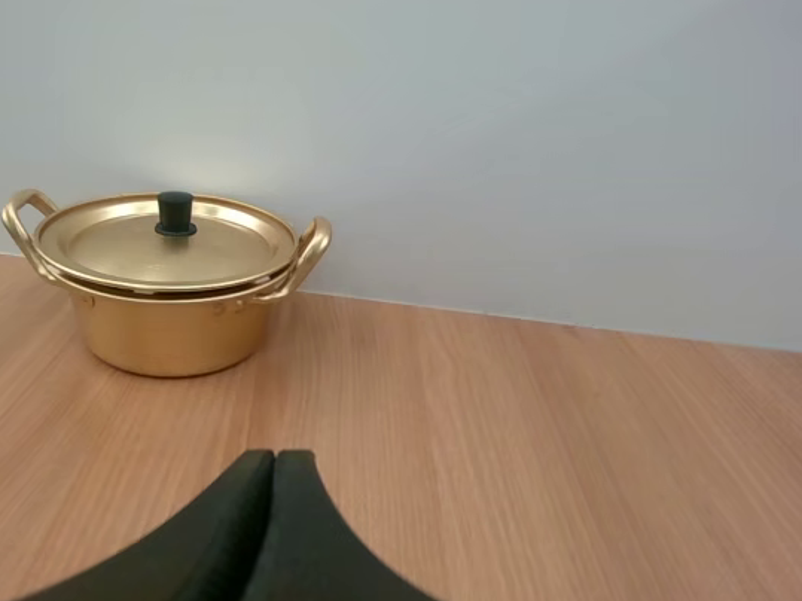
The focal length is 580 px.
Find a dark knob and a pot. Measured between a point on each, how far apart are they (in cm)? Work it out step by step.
Dark knob: at (176, 223), depth ≈ 37.9 cm
Pot: at (176, 277), depth ≈ 33.3 cm
Offset across the image ≈ 4.1 cm
Depth offset = 37.9 - 33.3 = 4.6 cm
Distance = sqrt(offset across the image^2 + depth offset^2) = sqrt(4.1^2 + 4.6^2) = 6.2 cm
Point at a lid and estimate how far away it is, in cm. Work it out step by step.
Pixel: (149, 243)
Opposite edges: (38, 246), (295, 238)
Span in pixels = sqrt((295 - 38)^2 + (246 - 238)^2) = 257 px
Actual span ≈ 16.3 cm
Depth = focal length * actual span / span in pixels = 580 * 16.3 / 257 = 36.8 cm
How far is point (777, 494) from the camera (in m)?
0.343
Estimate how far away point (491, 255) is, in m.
0.480
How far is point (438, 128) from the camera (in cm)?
43.1
